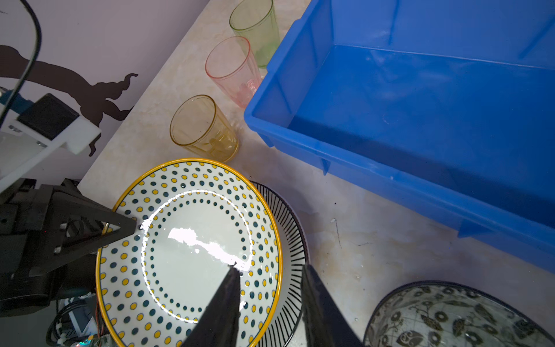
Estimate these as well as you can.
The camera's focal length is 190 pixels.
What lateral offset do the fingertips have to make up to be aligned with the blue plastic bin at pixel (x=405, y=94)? right by 19.8 cm
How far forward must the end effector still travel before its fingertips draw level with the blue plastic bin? about 22.6 cm
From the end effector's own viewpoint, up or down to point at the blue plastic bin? up
